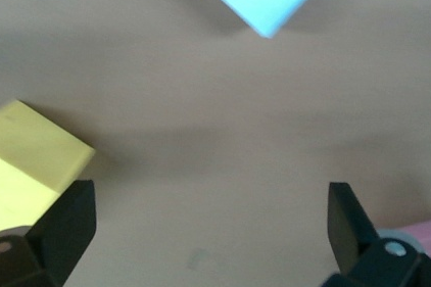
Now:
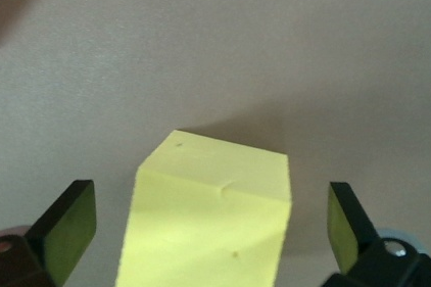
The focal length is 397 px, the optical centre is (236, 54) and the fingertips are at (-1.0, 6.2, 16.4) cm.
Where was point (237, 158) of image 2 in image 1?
[47, 142]
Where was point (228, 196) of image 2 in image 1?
[16, 174]
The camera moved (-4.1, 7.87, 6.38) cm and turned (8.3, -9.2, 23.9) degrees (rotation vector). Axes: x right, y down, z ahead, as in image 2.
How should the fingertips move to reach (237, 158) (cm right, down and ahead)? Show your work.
Same point in image 1: (47, 142)
Lens distortion: small
Corrected for the turn = (47, 142) rotated by (-8.3, 9.2, -23.9) degrees = (173, 254)
Parallax in y = 254 − 158 = 96 px
Pixels from centre = 254 − 54 = 200 px
Depth = (focal length × move down − pixels from centre × move ahead) / parallax = (397 × 7.87 − 200 × 6.38) / 96 = (3124.39 − 1276) / 96 = 1848.39 / 96 = 19.3 cm
Right of the camera = (x − centre x) × depth / focal length = (237 − 236) × 19.3 / 397 = 0.0 cm
Down from the camera = (y − centre y) × depth / focal length = (158 − 54) × 19.3 / 397 = 5.1 cm
Offset = (right, down, depth) − fingertips = (0.0, 5.1, 19.3) − (-1.0, 6.2, 16.4) = (1.0, -1.1, 2.9) cm
If I closed now, would that point be between the fingertips? no
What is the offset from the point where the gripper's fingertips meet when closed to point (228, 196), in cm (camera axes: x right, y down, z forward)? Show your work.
Same point in image 1: (16, 174)
Lens distortion: small
Corrected for the turn = (16, 174) rotated by (-8.3, 9.2, -23.9) degrees = (157, 297)
Parallax in y = 297 − 196 = 101 px
Pixels from centre = 297 − 54 = 243 px
Depth = (focal length × move down − pixels from centre × move ahead) / parallax = (397 × 7.87 − 243 × 6.38) / 101 = (3124.39 − 1550.34) / 101 = 1574.05 / 101 = 15.6 cm
Right of the camera = (x − centre x) × depth / focal length = (228 − 236) × 15.6 / 397 = -0.3 cm
Down from the camera = (y − centre y) × depth / focal length = (196 − 54) × 15.6 / 397 = 5.6 cm
Offset = (right, down, depth) − fingertips = (-0.3, 5.6, 15.6) − (-1.0, 6.2, 16.4) = (0.7, -0.6, -0.8) cm
If I closed now, would that point be between the fingertips? yes
